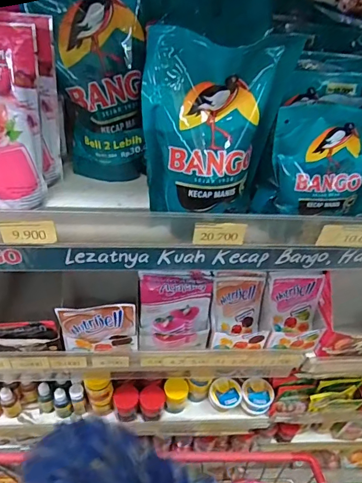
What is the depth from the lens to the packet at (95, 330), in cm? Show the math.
Opposite edges: (60, 329), (136, 325)
Physical span across the line of sight ~ 10.1 cm
Apparent span = sqrt((136 - 60)**2 + (329 - 325)**2) = 76 px
Focal length ~ 420 px
Depth = focal length * physical span / apparent span = 420 * 10.1 / 76 = 55.8 cm
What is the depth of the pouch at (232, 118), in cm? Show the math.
Opposite edges: (193, 31), (193, 213)
Physical span across the line of sight ~ 15.9 cm
Apparent span = 213 - 31 = 182 px
Depth = focal length * physical span / apparent span = 420 * 15.9 / 182 = 36.7 cm
